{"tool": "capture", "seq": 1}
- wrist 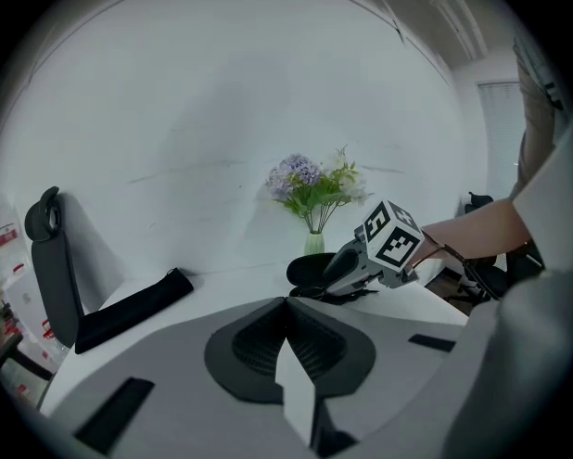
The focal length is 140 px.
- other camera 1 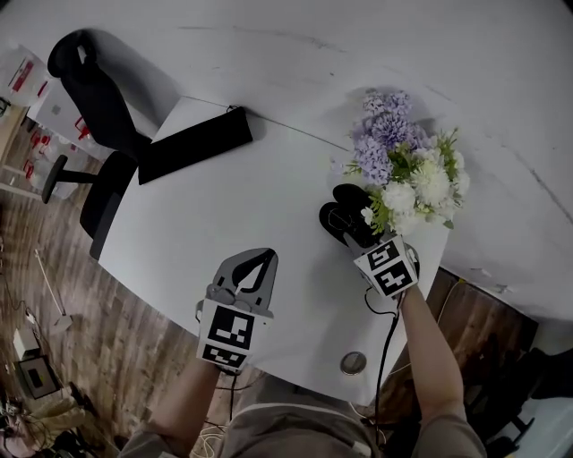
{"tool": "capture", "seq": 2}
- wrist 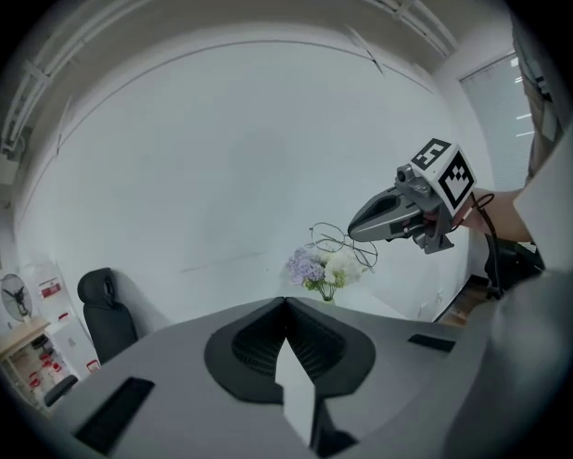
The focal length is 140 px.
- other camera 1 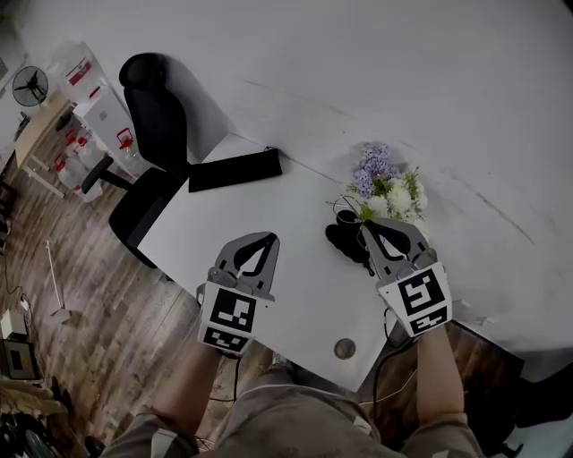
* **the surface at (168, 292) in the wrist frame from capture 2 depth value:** 41.6 cm
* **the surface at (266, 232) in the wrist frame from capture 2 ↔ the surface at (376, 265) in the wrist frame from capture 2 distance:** 47.5 cm
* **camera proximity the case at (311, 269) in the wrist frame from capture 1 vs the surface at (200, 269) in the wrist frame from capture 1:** The case at (311, 269) in the wrist frame from capture 1
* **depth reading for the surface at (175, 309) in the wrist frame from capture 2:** 42.3 cm
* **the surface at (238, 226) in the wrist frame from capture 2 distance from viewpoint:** 44.6 cm
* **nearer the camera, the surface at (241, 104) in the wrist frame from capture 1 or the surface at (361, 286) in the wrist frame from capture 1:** The surface at (361, 286) in the wrist frame from capture 1
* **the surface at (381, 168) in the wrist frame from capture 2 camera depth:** 51.0 cm
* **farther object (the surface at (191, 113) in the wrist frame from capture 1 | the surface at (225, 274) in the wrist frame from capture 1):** The surface at (225, 274) in the wrist frame from capture 1
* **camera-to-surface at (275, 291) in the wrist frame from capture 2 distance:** 48.2 cm
